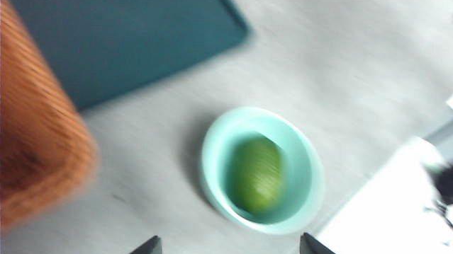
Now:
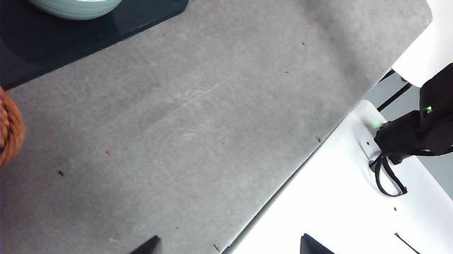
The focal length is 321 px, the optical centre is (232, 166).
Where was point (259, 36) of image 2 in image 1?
[312, 69]
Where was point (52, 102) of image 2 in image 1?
[114, 128]
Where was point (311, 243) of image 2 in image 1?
on the gripper
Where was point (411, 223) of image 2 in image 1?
out of view
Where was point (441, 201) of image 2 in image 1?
out of view
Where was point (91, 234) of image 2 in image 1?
out of view
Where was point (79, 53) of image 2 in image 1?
[142, 83]
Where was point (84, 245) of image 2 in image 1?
out of view
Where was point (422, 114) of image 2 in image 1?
out of view
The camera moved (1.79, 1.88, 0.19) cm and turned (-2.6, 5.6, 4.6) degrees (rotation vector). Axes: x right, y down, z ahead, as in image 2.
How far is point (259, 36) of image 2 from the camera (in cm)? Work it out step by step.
Same point in image 1: (312, 69)
Lens distortion: small
Corrected for the turn = (312, 69) rotated by (2.6, -5.6, -4.6) degrees = (272, 50)
Parallax in y = 50 − 36 = 14 px
Pixels from centre = 50 − 166 = -116 px
Depth = (focal length × move down − pixels from centre × move ahead) ÷ parallax = (321 × 1.88 − (-116) × 0.19) ÷ 14 = (603.48 − (-22.04)) ÷ 14 = 625.52 ÷ 14 = 44.7 cm
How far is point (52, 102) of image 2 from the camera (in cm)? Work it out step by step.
Same point in image 1: (114, 128)
Lens distortion: small
Corrected for the turn = (114, 128) rotated by (2.6, -5.6, -4.6) degrees = (73, 123)
Parallax in x = 73 − 52 = 21 px
Pixels from centre = 73 − 232 = -159 px
Depth = (focal length × move right − pixels from centre × move ahead) ÷ parallax = (321 × 1.79 − (-159) × 0.19) ÷ 21 = (574.59 − (-30.21)) ÷ 21 = 604.8 ÷ 21 = 28.8 cm
